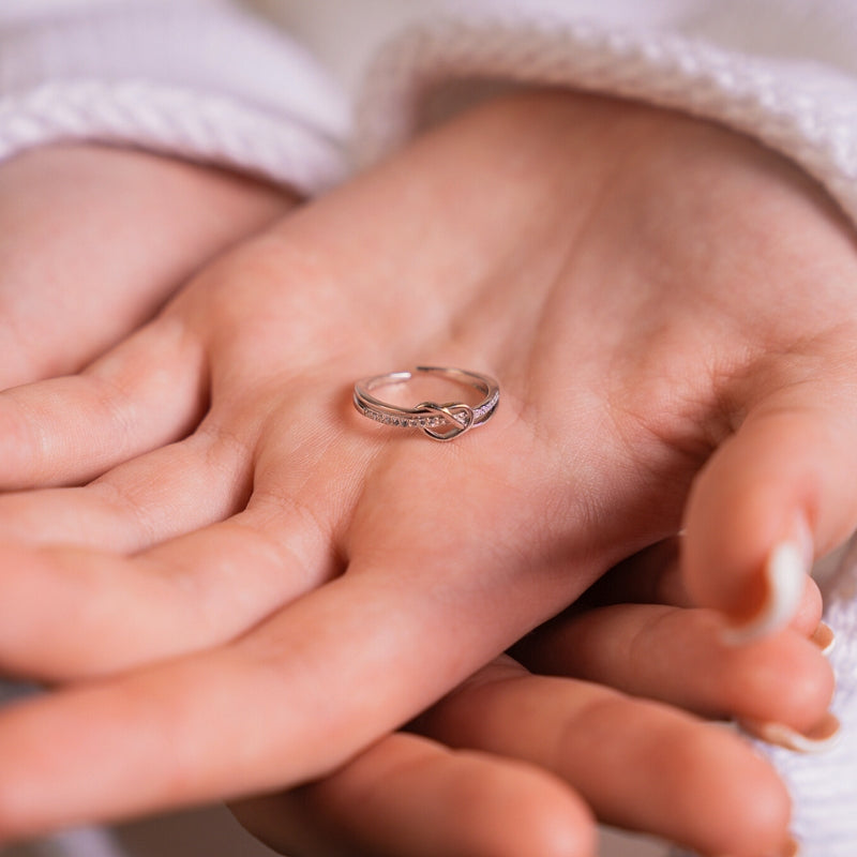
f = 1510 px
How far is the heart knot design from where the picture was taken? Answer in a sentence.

It's roughly 204 mm from the lens.

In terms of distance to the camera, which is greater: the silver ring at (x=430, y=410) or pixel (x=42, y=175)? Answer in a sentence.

Pixel (x=42, y=175) is the more distant one.

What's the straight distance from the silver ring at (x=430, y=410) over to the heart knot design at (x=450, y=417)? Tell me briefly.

Looks like 7 mm.

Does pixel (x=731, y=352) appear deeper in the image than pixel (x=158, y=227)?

No

